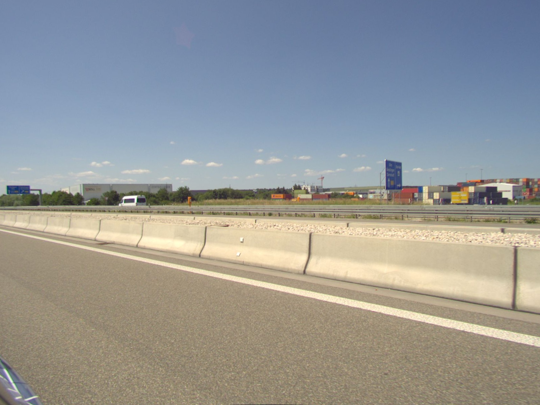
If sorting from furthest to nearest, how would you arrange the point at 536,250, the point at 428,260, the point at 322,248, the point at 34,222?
the point at 34,222
the point at 322,248
the point at 428,260
the point at 536,250

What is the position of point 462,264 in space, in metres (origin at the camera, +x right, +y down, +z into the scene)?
(2.93, 0.91, 5.12)

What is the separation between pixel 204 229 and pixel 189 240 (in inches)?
29.3

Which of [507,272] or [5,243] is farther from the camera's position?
[5,243]

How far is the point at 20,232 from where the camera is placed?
766 inches

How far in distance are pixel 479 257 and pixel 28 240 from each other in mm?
16723

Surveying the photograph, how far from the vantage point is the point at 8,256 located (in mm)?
9993

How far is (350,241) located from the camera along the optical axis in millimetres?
6406

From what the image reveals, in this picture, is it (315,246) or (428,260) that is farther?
(315,246)

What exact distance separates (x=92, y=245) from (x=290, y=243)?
8.47 meters

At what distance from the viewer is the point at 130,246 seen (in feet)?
38.6

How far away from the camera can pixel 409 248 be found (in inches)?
222

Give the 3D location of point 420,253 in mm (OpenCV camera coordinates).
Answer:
(2492, 824, 5554)

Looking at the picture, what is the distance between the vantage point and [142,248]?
11.2 meters

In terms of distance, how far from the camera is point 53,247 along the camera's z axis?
462 inches

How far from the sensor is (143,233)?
1151 centimetres

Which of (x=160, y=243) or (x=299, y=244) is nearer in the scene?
(x=299, y=244)

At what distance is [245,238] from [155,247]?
153 inches

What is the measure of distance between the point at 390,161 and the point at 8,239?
34983 mm

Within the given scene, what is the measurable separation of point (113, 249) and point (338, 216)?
21.5m

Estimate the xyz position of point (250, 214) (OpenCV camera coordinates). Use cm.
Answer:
(-222, 128, 3851)

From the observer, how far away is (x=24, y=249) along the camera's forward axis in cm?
1136

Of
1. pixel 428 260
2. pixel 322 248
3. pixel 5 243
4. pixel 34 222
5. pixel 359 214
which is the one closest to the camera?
pixel 428 260
